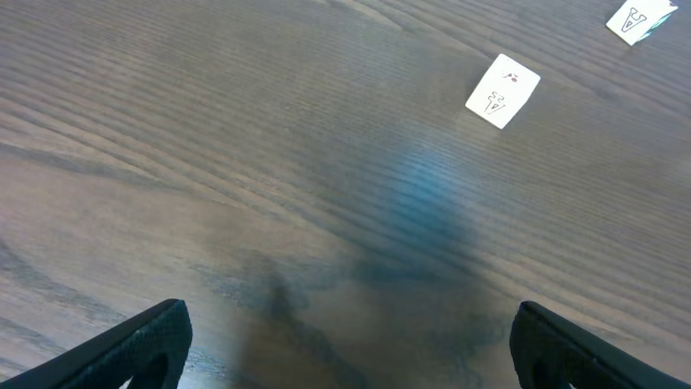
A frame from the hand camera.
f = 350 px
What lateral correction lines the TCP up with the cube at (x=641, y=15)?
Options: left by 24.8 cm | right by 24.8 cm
right by 24.8 cm

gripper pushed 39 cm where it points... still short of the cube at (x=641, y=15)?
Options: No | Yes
No

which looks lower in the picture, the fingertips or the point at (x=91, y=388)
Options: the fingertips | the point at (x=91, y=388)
the point at (x=91, y=388)

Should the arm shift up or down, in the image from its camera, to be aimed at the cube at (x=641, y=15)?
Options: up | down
up

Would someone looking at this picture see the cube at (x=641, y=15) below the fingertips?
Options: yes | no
no

